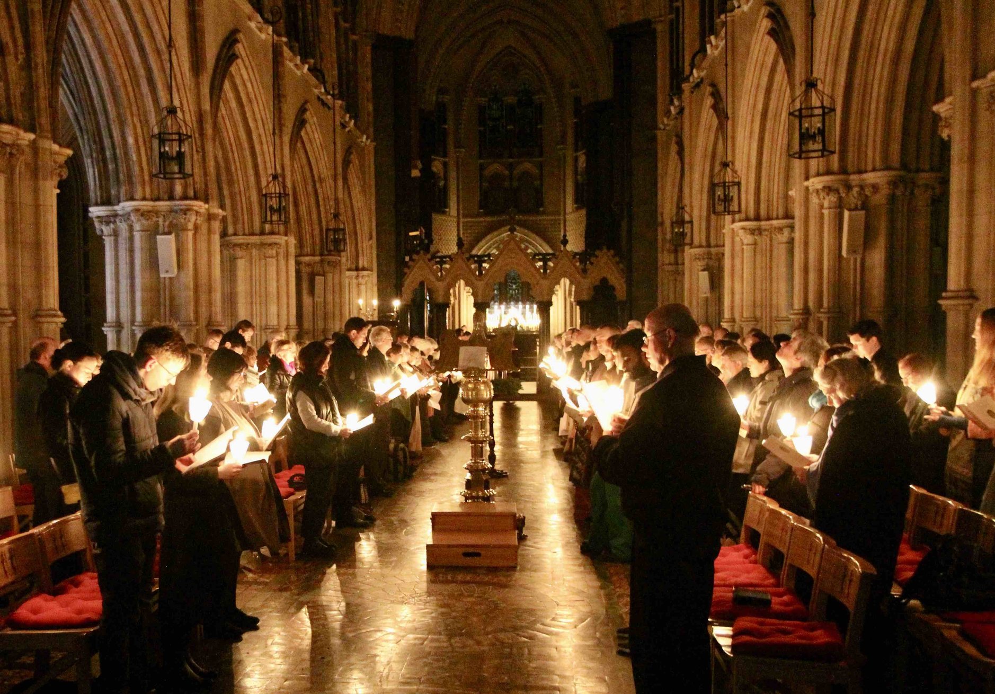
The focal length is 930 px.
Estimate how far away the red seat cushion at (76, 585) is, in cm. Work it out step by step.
Opposite edges: (52, 592), (99, 587)
Actual size: about 23.4 cm
Size in the image = sqrt((99 - 52)^2 + (592 - 587)^2) = 47 px
Depth = focal length * actual size / size in the image = 930 * 23.4 / 47 = 463.0 cm
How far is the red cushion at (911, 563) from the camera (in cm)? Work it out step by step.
Opposite edges: (922, 546), (899, 585)
Actual size: about 24.2 cm
Size in the image = sqrt((922 - 899)^2 + (585 - 546)^2) = 45 px
Depth = focal length * actual size / size in the image = 930 * 24.2 / 45 = 500.1 cm
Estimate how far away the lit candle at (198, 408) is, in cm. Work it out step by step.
Opposite edges: (197, 389), (197, 428)
Actual size: about 19.0 cm
Size in the image = 428 - 389 = 39 px
Depth = focal length * actual size / size in the image = 930 * 19.0 / 39 = 453.1 cm
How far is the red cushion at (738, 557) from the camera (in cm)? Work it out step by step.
Opposite edges: (715, 559), (756, 553)
Actual size: about 22.9 cm
Size in the image = sqrt((756 - 715)^2 + (559 - 553)^2) = 41 px
Depth = focal length * actual size / size in the image = 930 * 22.9 / 41 = 519.4 cm
